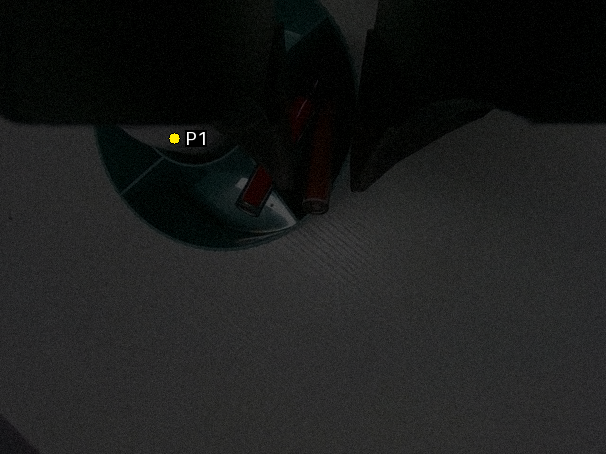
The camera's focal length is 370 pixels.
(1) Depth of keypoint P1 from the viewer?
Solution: That's 0.151 metres.
